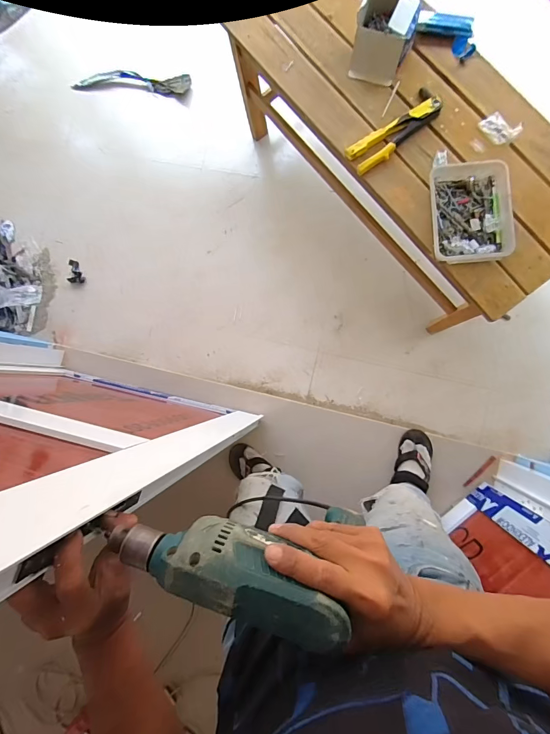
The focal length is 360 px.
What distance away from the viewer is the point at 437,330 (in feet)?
4.010

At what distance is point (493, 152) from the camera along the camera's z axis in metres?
0.853

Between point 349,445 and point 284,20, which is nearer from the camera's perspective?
point 284,20

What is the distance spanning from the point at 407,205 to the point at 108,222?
117.8cm

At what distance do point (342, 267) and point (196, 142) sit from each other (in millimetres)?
777

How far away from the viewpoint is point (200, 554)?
0.969 feet

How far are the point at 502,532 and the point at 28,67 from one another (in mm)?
2574

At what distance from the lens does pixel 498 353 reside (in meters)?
1.197

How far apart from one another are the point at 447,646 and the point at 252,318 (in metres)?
1.141

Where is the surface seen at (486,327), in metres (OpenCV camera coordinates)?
(0.708, -0.132, 1.197)

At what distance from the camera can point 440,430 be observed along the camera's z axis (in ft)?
4.216

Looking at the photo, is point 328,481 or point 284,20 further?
point 328,481

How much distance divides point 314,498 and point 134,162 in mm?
1495

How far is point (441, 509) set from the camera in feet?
3.865

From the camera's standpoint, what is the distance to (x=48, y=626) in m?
0.298

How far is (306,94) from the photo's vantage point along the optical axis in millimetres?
922

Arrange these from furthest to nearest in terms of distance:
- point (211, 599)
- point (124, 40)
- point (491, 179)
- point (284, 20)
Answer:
point (124, 40)
point (284, 20)
point (491, 179)
point (211, 599)

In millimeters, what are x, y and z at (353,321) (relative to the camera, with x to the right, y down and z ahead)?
(289, -165, 1310)

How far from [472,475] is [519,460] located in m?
0.147

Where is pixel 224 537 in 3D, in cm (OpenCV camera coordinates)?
(-4.4, 14.8, 31.0)

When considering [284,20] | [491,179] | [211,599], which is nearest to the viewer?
[211,599]

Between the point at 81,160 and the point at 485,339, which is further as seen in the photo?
the point at 81,160

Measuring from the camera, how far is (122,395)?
41.84 inches
